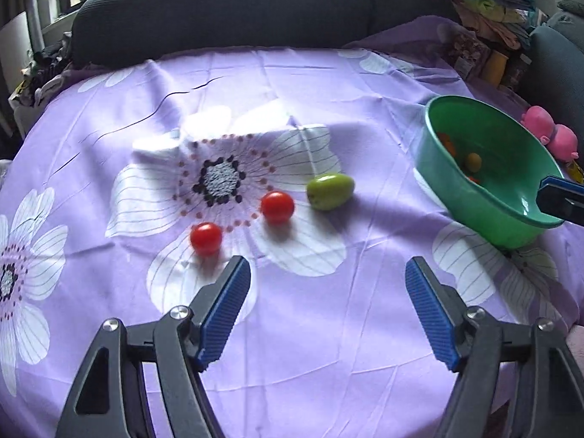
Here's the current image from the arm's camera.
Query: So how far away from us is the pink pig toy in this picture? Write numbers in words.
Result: forty-five centimetres
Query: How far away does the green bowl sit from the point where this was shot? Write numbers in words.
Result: nineteen centimetres
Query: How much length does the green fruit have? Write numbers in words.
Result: four centimetres
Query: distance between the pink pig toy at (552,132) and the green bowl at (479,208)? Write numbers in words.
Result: fifty-one centimetres
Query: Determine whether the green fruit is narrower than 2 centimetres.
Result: no
